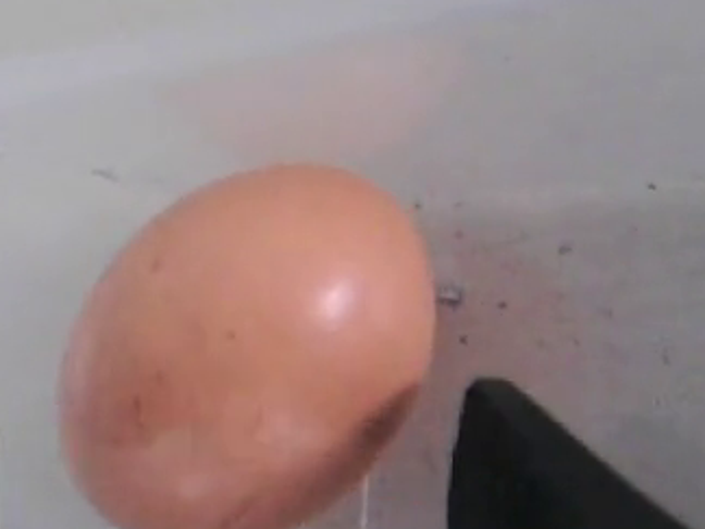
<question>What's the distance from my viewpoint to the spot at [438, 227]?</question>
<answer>16.3 cm</answer>
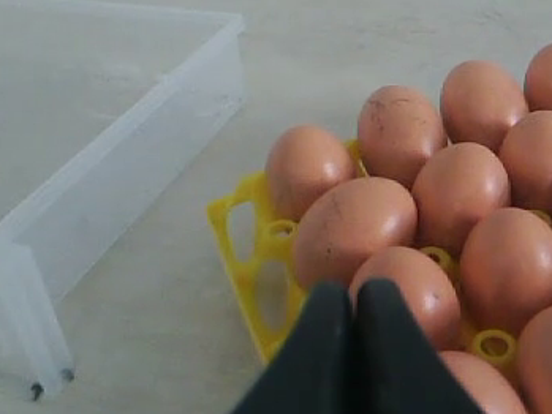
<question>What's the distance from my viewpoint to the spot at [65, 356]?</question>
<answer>36.0 cm</answer>
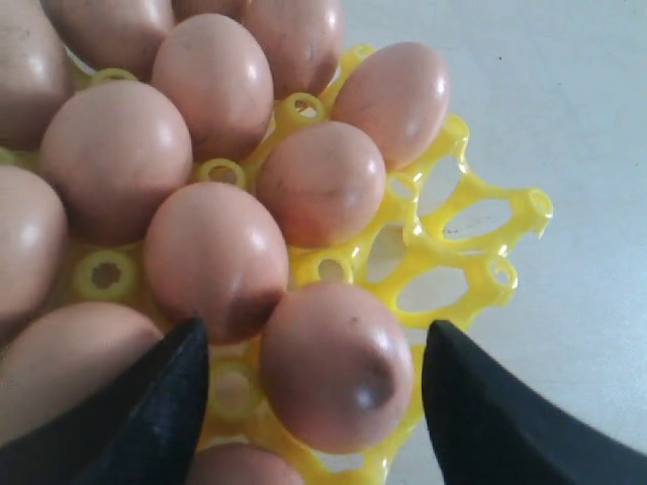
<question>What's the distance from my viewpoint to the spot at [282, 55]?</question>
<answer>18.8 cm</answer>
